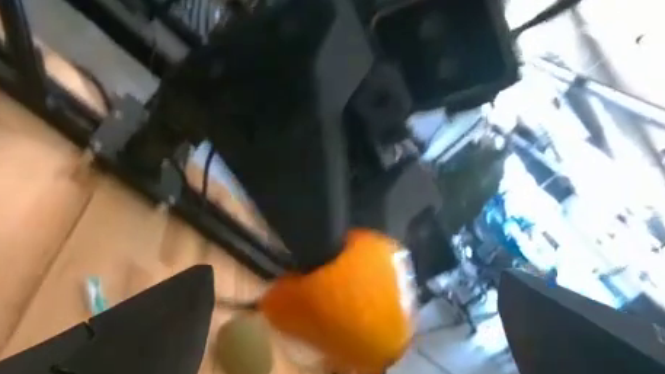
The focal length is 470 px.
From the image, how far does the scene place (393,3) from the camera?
179 mm

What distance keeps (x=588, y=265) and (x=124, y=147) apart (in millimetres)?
4584

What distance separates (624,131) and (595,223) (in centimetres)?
85.6

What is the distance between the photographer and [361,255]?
9.9 centimetres

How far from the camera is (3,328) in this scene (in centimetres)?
32.5

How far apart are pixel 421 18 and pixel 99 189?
0.460 m

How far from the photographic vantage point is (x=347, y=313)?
0.310 feet

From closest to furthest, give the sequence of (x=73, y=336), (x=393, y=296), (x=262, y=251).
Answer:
(x=73, y=336) < (x=393, y=296) < (x=262, y=251)

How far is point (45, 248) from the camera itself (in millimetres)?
407

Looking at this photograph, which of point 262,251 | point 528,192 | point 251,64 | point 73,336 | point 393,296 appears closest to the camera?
point 73,336

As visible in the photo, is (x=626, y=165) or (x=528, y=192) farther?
(x=528, y=192)

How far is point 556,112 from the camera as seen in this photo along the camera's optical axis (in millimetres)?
4625

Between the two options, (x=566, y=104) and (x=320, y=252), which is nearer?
(x=320, y=252)

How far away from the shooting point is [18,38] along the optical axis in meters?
0.491

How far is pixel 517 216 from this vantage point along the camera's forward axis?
4.712 meters

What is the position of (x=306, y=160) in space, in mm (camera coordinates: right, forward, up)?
(-7, 118, 6)

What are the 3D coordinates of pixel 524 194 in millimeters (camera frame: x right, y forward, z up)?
(1901, 4706, -74)

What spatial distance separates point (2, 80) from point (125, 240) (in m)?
0.222

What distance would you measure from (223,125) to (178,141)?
48.3 cm

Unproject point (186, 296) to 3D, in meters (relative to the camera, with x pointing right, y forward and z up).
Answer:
(-0.027, 0.087, -0.020)

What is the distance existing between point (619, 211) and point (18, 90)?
4.742 meters

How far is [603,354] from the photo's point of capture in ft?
0.240
